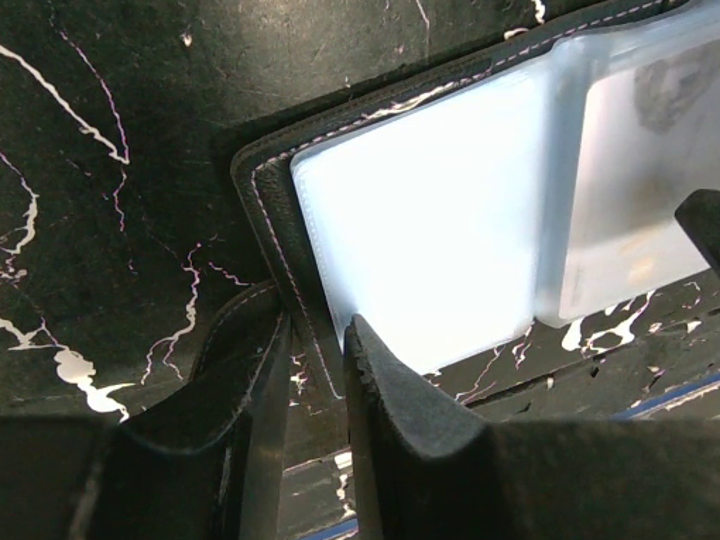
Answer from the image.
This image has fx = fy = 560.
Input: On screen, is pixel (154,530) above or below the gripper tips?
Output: below
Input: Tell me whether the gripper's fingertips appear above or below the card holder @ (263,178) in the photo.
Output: below
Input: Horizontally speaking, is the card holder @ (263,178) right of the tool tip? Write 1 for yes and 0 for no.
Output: 0
